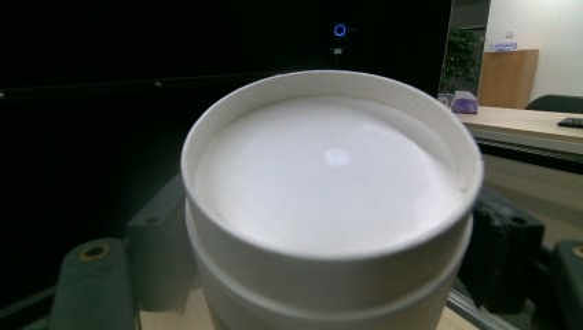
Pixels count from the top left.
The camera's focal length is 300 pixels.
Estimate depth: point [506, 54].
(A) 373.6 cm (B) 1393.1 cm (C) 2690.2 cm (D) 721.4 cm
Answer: A
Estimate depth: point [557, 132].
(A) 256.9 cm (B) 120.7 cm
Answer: B
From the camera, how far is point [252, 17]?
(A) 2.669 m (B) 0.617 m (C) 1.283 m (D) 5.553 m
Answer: C
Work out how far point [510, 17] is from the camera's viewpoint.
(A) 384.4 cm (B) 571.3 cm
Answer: A
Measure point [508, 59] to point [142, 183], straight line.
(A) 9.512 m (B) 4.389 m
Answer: B
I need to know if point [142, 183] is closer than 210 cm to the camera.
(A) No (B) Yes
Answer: B
